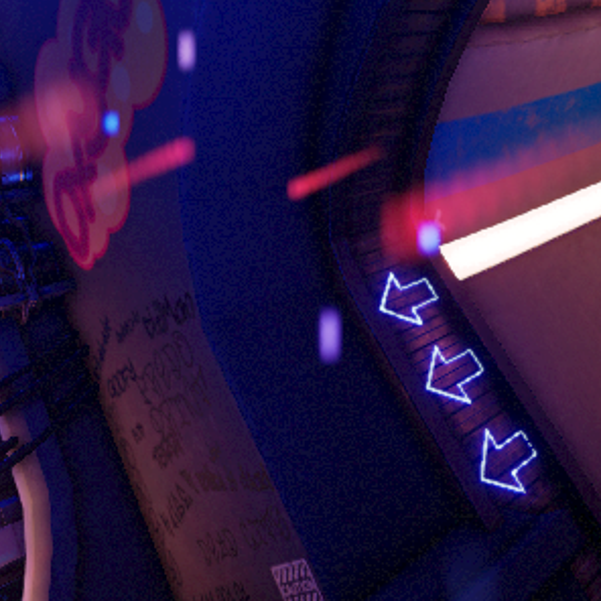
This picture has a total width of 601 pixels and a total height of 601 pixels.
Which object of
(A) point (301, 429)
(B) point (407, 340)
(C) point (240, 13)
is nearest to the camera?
(C) point (240, 13)

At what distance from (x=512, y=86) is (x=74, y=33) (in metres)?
8.83

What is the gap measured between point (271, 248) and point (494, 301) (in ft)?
18.0

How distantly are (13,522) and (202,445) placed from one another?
6626mm

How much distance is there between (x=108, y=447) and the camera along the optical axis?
12609 millimetres

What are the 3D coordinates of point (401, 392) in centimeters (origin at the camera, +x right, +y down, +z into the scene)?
(148, 129, 1047)

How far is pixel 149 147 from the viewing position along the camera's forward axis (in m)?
9.14

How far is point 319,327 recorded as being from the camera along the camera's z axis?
34.1ft

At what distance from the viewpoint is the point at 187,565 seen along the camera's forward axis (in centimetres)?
1152

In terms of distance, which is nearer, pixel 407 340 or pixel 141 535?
pixel 407 340

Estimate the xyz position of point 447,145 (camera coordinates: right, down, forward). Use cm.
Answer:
(293, -317, 1294)

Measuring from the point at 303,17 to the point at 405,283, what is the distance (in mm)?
5070

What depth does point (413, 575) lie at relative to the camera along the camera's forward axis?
929cm

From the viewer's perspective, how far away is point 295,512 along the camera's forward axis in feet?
29.2

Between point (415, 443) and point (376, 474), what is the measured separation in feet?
3.00

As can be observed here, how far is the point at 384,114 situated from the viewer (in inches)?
423

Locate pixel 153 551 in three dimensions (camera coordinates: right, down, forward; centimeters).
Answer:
(-265, 426, 1234)

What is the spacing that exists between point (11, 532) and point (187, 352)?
721 cm

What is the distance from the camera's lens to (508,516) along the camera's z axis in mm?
10349

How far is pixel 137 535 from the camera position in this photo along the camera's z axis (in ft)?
40.3

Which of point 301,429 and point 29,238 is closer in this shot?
point 301,429

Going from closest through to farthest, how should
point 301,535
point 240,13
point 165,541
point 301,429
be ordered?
point 240,13, point 301,535, point 301,429, point 165,541

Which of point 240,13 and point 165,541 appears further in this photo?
point 165,541
